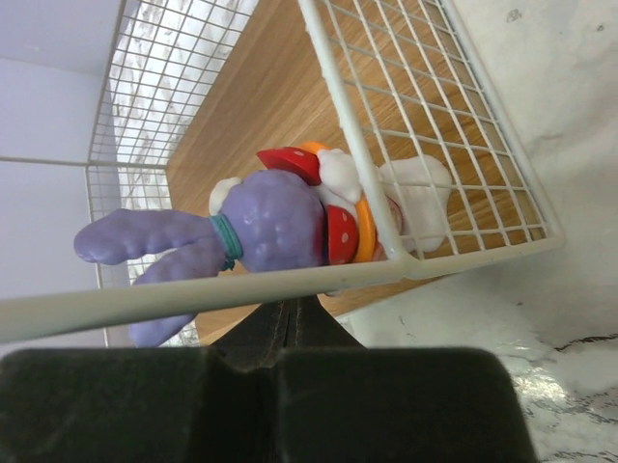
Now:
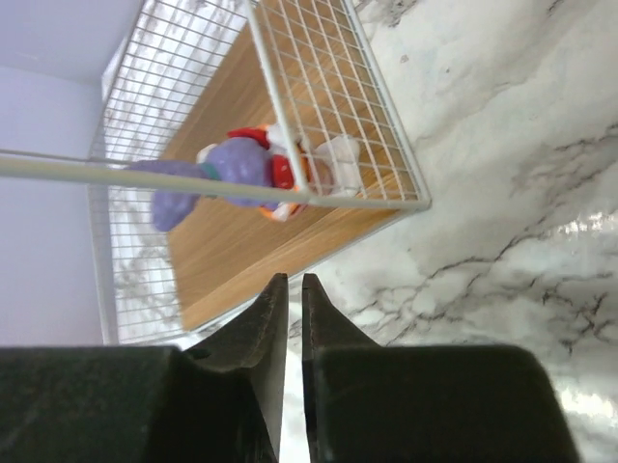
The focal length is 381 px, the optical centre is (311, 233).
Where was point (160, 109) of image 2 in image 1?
[168, 102]
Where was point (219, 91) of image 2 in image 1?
[236, 76]
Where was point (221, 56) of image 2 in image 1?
[238, 32]
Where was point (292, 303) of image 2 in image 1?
hidden
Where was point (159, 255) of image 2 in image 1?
hidden
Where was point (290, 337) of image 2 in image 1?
hidden
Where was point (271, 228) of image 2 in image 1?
hidden
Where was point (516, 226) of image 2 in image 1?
out of view
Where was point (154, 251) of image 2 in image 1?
hidden
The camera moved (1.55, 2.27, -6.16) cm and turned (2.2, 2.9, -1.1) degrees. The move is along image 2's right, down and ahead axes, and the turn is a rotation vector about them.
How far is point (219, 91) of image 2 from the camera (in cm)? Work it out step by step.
Same point in image 1: (236, 76)
Lens distortion: small
Without the rotation = (236, 76) rotated by (-2.2, -2.9, 1.1) degrees = (220, 90)
Parallax in x = 220 - 219 = 1 px, too small to triangulate
Depth: about 31.3 cm
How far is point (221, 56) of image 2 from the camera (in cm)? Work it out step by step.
Same point in image 1: (238, 32)
Lens distortion: small
Without the rotation = (238, 32) rotated by (-2.2, -2.9, 1.1) degrees = (223, 47)
Parallax in y = 47 - 56 = -9 px, too small to triangulate
Depth: about 33.0 cm
